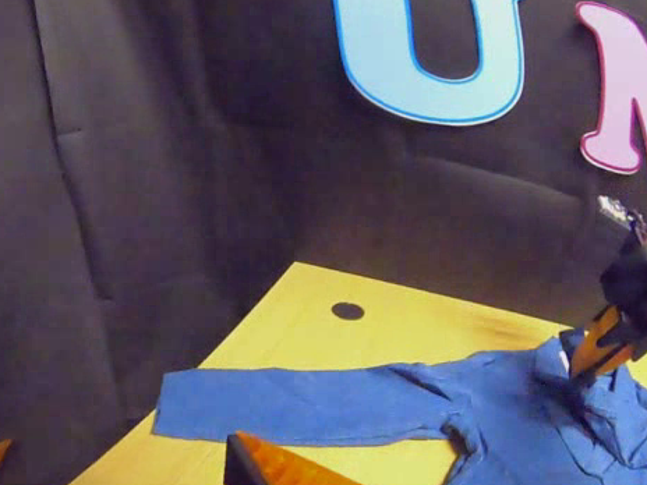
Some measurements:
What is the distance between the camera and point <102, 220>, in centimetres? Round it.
68
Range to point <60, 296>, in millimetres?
621
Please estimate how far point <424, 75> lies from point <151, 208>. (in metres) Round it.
0.53
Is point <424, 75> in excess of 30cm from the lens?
Yes.
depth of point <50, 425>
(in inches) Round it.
24
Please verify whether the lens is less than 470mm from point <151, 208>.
No.
